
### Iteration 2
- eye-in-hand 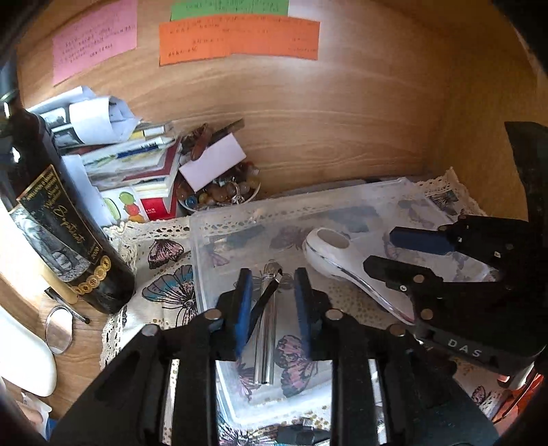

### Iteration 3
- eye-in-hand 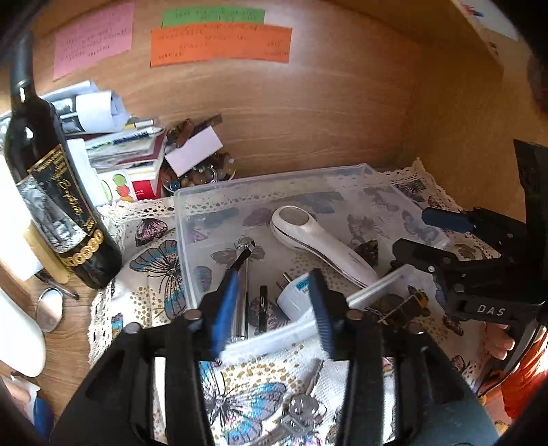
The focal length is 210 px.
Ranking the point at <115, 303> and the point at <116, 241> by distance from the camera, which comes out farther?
point at <116, 241>
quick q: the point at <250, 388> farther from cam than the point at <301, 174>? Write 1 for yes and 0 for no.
0
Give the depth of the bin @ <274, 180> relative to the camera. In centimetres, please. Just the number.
23.0
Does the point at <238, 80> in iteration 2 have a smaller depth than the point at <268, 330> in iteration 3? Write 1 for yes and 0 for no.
0
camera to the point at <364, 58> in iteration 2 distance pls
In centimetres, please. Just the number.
22.5
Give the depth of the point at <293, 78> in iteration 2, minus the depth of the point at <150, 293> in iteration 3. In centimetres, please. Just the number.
5.8
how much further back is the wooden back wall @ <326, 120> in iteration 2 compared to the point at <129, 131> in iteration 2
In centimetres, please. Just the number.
10.9
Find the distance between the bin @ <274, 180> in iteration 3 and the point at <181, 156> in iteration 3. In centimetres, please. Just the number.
12.2
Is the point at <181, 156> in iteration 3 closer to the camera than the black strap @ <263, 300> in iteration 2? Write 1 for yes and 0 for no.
0
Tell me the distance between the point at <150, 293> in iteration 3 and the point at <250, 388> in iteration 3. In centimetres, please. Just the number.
13.2
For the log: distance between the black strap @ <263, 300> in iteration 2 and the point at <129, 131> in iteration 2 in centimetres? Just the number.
23.0
